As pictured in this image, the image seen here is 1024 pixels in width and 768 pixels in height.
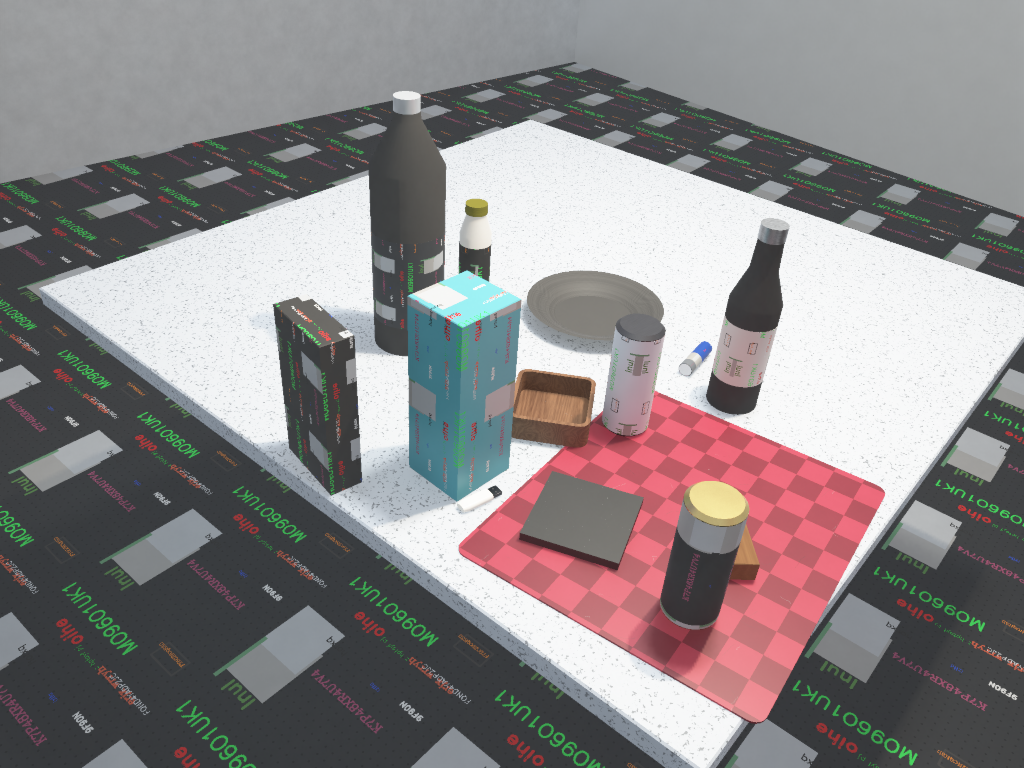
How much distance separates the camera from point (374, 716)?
60.25 inches

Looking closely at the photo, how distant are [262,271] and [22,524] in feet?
3.303

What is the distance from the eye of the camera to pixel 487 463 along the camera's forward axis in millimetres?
900

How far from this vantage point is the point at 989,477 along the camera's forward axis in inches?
85.19

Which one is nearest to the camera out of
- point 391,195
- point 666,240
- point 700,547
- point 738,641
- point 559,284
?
point 700,547

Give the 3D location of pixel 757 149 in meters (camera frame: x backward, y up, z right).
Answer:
(-3.964, 1.056, 1.105)

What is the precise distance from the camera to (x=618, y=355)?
0.935 meters

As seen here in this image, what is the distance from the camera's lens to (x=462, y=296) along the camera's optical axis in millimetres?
813

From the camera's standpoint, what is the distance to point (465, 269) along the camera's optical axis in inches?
46.78

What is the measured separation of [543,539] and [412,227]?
0.389 metres

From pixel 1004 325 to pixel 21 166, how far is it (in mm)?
3261

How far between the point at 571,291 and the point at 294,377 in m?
0.501

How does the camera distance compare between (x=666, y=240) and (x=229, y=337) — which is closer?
(x=229, y=337)

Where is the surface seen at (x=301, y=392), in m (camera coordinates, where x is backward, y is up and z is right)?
(-0.856, -0.008, -0.205)

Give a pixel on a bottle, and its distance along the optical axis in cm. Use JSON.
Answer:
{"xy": [475, 240], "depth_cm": 116.0}

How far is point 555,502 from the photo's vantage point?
88.1cm

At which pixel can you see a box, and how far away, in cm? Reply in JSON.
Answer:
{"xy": [461, 381], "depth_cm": 80.4}

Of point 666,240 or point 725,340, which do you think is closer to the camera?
point 725,340

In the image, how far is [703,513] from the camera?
0.699m
